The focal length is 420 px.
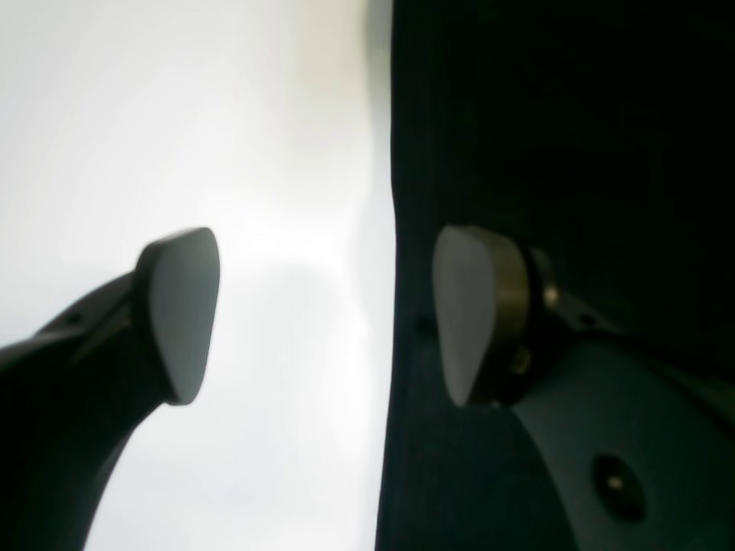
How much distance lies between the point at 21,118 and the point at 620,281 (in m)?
0.29

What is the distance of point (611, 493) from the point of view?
68 millimetres

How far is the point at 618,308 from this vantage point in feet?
0.47

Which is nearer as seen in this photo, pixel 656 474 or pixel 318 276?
pixel 656 474

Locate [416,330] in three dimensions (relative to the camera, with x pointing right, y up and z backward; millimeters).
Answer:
(19, -22, -164)

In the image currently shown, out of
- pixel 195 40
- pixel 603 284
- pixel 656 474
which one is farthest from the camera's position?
pixel 195 40

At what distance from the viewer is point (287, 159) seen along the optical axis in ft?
0.61

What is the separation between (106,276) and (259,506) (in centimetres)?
12.6

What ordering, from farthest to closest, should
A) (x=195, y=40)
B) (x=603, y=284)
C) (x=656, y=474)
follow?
(x=195, y=40) > (x=603, y=284) > (x=656, y=474)

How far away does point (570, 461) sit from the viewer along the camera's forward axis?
0.08m

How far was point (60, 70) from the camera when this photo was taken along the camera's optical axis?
0.21m

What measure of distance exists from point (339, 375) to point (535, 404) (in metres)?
0.10

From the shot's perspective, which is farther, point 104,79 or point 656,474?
point 104,79

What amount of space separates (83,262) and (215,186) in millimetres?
76

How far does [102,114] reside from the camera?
203 millimetres

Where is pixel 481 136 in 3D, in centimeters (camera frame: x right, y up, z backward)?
(4.2, 5.1, -15.6)

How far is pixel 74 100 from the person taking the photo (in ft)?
0.68

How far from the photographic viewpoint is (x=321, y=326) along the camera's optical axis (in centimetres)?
17.2

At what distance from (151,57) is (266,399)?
0.588 feet

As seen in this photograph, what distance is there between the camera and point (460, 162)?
0.15 m

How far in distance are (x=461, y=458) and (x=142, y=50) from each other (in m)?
0.24

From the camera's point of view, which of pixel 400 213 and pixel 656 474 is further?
pixel 400 213

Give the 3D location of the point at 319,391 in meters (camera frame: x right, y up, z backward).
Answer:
(-0.020, -0.047, -0.168)
